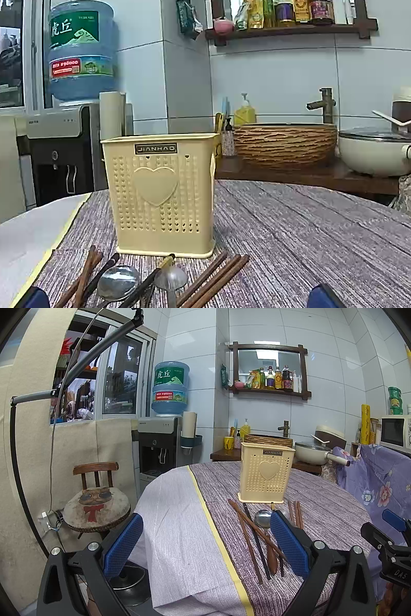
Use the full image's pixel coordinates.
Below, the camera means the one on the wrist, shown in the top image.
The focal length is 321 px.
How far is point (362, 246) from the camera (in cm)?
39.8
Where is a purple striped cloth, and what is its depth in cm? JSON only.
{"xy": [306, 255], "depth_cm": 39.1}
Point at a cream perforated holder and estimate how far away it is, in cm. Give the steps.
Position in the image: (163, 193)
Endpoints: (160, 135), (160, 255)
Size in pixels = 255 − 135 = 120 px
Real size ≈ 15.7 cm
Distance = focal length × real size / size in pixels = 321 × 15.7 / 120 = 42.0 cm
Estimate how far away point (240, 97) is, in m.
1.403
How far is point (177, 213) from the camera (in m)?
0.405
